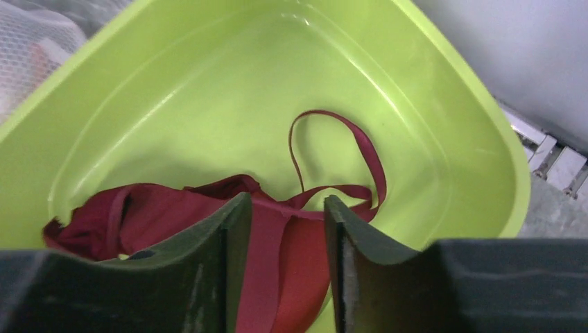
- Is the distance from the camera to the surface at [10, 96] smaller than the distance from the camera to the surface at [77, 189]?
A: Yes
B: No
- A: Yes
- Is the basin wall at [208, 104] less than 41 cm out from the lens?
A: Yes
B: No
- A: Yes
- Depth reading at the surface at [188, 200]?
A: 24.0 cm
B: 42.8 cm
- A: 24.0 cm
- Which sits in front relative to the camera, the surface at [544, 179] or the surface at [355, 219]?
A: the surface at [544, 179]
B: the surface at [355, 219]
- B: the surface at [355, 219]
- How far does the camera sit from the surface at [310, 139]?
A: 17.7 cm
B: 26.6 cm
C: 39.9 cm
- B: 26.6 cm
